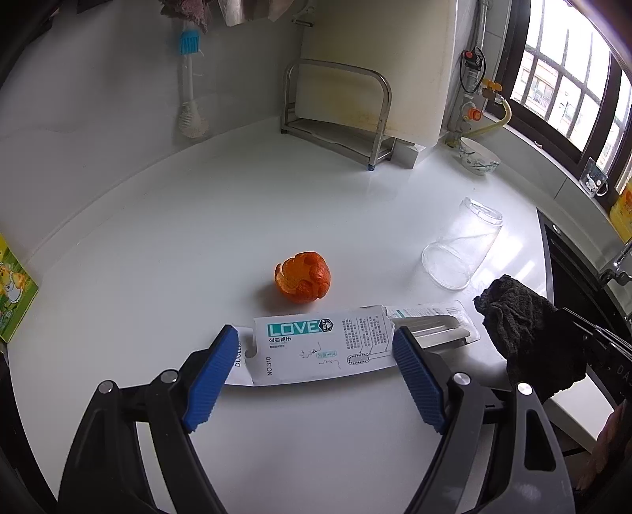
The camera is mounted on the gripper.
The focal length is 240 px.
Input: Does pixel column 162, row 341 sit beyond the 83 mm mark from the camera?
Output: yes
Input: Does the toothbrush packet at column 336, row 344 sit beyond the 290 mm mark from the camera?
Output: no
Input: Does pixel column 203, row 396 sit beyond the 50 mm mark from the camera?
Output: yes
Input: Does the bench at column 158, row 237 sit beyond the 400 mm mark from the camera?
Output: no
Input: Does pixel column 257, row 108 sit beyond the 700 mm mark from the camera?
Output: no
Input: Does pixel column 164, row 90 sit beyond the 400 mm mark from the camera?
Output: no
